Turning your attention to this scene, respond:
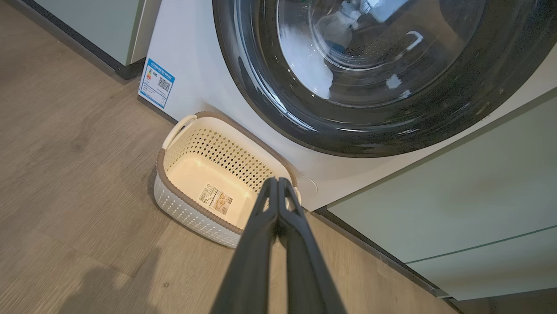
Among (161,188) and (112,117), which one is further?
(112,117)

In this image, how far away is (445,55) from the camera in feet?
1.10

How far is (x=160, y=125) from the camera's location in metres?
0.58

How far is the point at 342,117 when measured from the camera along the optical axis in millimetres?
429

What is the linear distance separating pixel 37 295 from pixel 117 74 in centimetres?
51.7

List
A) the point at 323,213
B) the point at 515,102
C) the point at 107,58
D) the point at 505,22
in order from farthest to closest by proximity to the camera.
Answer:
the point at 323,213 > the point at 107,58 > the point at 515,102 > the point at 505,22

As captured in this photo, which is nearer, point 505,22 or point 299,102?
point 505,22

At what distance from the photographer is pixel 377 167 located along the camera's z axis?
1.673 feet

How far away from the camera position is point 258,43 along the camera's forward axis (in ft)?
1.22

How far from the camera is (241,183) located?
61.3 cm

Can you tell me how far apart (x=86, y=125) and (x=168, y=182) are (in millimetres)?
290

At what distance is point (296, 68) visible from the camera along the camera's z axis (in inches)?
16.11

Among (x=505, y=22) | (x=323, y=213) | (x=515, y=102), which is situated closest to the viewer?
(x=505, y=22)

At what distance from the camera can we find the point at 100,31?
0.45 m

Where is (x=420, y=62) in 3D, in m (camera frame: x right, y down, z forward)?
(0.233, -0.155, 0.351)

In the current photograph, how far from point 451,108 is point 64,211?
2.267ft

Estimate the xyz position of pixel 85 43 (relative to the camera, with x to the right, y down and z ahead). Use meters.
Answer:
(-0.450, -0.264, 0.479)

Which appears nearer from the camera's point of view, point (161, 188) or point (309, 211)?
point (161, 188)

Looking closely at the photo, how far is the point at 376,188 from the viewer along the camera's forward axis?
559mm

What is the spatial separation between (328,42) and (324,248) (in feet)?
1.96

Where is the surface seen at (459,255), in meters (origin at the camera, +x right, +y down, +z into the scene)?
(0.575, 0.314, 0.684)

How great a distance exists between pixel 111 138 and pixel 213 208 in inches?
11.14

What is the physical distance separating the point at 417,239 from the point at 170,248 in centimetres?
69.4
